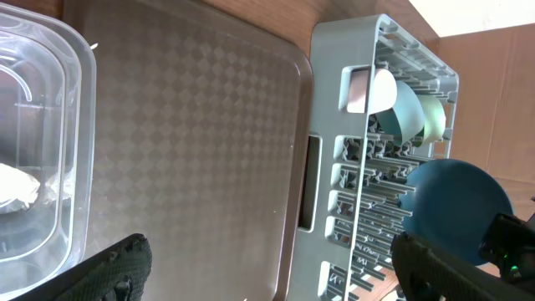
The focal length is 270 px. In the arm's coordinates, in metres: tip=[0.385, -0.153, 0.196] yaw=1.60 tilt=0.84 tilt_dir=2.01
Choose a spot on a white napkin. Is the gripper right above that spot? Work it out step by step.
White napkin: at (16, 186)
Going straight down, the gripper lands at: (101, 163)
Offset right in the picture ~ -0.057 m
Offset up in the picture ~ -0.004 m
Picture right, in the arm's axes = (cos(yaw), sin(yaw)) = (cos(1.60), sin(1.60)) = (-0.029, 1.000)
Picture up, in the arm's axes = (-sin(yaw), cos(yaw)) = (-1.000, -0.029)
Move = offset right * picture right + offset up * picture up = -0.057 * (-0.029, 1.000) + (-0.004) * (-1.000, -0.029) = (0.006, -0.057) m
Target = tip + move = (0.385, -0.153) + (0.006, -0.057) = (0.391, -0.210) m
Length of the move = sqrt(0.006**2 + (-0.057)**2) = 0.057 m
Lined up (within 0.02 m)? 0.057 >= 0.02, so no
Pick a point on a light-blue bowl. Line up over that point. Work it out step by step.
Light-blue bowl: at (405, 118)
Going straight down, the gripper lands at: (101, 163)
Offset right in the picture ~ 0.403 m
Offset up in the picture ~ 0.037 m
Picture right, in the arm's axes = (cos(yaw), sin(yaw)) = (cos(1.60), sin(1.60)) = (-0.029, 1.000)
Picture up, in the arm's axes = (-sin(yaw), cos(yaw)) = (-1.000, -0.029)
Move = offset right * picture right + offset up * picture up = 0.403 * (-0.029, 1.000) + 0.037 * (-1.000, -0.029) = (-0.049, 0.402) m
Target = tip + move = (0.385, -0.153) + (-0.049, 0.402) = (0.336, 0.249) m
Length of the move = sqrt((-0.049)**2 + 0.402**2) = 0.405 m
Lined up to begin with (within 0.02 m)? 0.405 >= 0.02, so no
